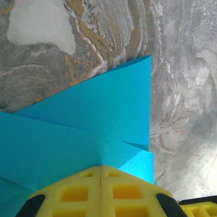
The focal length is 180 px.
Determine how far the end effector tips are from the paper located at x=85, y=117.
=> Roughly 4 cm.
